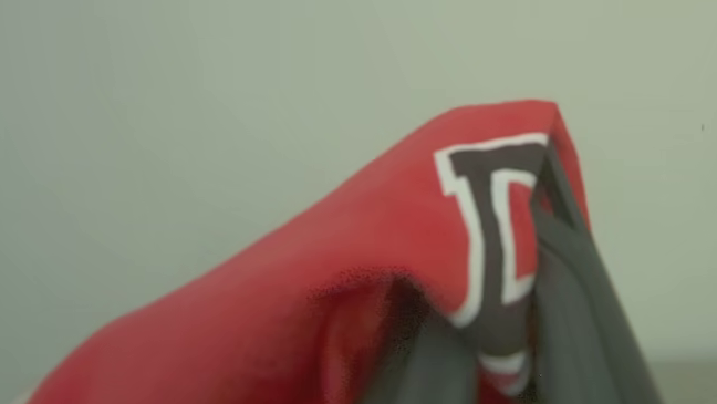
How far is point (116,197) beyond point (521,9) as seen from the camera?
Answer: Point (116,197) sits 86 mm further back.
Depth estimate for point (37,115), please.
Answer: Roughly 484 mm from the viewpoint.
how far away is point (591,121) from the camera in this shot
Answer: 473 mm or so.
